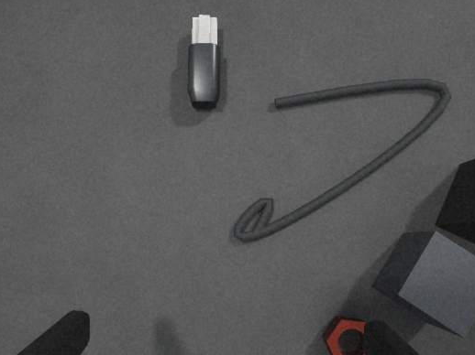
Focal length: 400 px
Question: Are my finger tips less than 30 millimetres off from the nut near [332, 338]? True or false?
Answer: false

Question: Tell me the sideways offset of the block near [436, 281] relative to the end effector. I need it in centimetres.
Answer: right 8.2 centimetres

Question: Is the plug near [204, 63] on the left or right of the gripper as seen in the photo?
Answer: left

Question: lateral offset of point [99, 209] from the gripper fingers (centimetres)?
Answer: left 6.1 centimetres

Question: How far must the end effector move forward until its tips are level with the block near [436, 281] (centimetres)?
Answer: 3.4 centimetres

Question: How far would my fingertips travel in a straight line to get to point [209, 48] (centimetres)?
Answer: 12.6 centimetres

